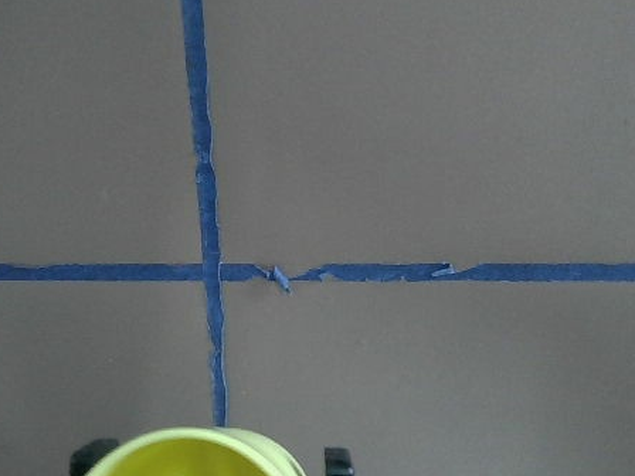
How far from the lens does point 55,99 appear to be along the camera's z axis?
0.322 meters

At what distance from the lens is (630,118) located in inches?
12.68

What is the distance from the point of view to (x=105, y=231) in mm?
342

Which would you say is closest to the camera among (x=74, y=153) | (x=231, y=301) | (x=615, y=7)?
(x=615, y=7)

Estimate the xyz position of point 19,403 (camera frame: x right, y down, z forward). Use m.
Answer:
(-0.176, 0.097, 0.373)

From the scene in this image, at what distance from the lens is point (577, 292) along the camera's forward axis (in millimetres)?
348

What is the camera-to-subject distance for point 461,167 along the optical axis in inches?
12.99

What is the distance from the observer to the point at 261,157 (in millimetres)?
330

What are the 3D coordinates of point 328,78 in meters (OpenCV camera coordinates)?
(0.005, -0.076, 0.318)

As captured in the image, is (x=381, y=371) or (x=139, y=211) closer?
(x=139, y=211)

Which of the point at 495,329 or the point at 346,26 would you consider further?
the point at 495,329

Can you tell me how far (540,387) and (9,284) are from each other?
298 millimetres

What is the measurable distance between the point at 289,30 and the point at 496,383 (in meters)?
0.216

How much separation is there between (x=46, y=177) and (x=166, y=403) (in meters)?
0.143

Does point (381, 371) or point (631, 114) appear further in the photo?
point (381, 371)

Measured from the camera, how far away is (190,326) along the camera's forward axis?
35.7 centimetres

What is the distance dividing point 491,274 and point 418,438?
10.5 centimetres

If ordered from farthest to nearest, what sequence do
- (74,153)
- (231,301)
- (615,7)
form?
(231,301), (74,153), (615,7)

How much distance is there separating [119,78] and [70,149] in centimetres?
4.5

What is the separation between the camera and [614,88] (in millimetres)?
318

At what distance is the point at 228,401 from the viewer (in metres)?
0.370

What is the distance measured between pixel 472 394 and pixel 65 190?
9.68 inches

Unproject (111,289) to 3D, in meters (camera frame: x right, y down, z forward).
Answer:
(-0.113, 0.028, 0.351)
